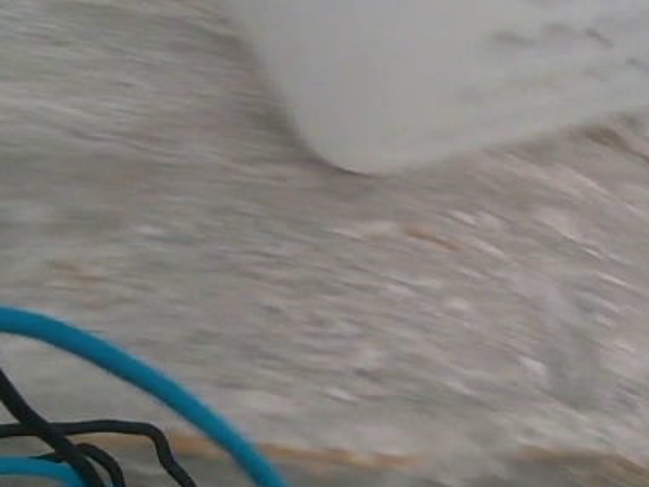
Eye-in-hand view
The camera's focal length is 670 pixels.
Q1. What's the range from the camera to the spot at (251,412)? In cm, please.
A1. 11.5

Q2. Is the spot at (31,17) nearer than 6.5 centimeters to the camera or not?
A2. no

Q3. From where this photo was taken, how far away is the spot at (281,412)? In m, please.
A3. 0.116

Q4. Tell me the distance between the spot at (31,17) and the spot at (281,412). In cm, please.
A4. 11.1

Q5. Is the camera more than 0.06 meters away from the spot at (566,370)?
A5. yes

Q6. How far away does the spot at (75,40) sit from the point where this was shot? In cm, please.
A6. 16.1

